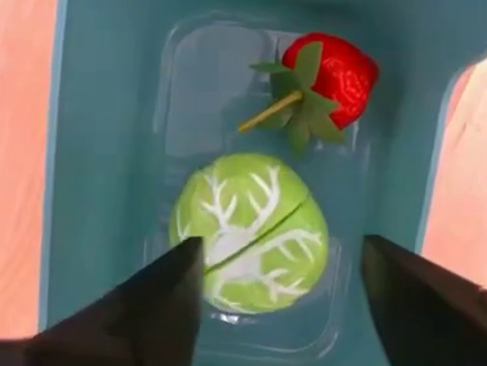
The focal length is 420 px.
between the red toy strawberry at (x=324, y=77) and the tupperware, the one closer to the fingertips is the red toy strawberry.
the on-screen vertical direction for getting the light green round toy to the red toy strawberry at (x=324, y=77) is up
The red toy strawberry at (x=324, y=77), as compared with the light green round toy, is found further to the right in the image.
